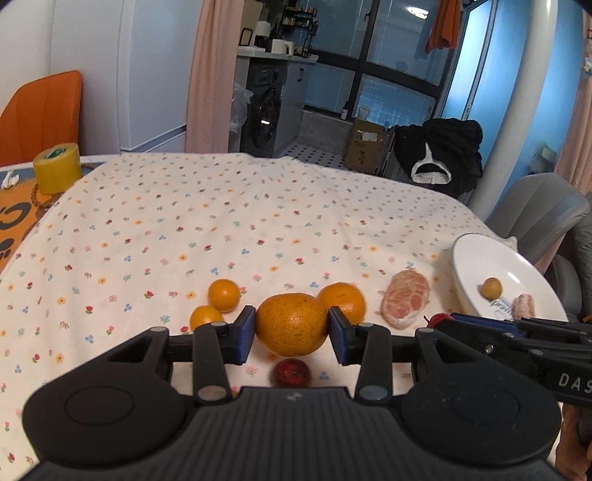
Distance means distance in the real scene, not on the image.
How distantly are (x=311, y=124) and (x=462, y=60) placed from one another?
1619 millimetres

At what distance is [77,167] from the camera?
30.3cm

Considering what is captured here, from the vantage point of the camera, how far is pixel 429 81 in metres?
2.033

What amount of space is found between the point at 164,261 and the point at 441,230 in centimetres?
36.8

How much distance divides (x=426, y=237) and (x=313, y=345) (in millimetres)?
272

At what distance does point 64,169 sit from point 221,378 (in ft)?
1.301

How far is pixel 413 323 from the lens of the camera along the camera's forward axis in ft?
0.749

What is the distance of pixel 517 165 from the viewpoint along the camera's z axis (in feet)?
3.048

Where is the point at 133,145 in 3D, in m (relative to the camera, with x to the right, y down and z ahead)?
(-0.527, -0.335, 0.749)

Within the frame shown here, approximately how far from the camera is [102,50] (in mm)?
533

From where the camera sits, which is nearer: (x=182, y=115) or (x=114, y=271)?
(x=114, y=271)

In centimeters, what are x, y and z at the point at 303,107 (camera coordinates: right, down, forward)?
(10.4, -141.5, 253.5)

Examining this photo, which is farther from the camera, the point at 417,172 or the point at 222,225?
the point at 417,172

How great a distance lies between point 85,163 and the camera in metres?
0.350

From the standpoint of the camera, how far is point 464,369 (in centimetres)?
6.1

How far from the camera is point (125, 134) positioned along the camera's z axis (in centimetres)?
70.9

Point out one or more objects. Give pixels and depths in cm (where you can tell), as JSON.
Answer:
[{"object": "yellow tape roll", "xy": [57, 172]}, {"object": "large orange", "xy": [291, 324], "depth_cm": 13.7}]
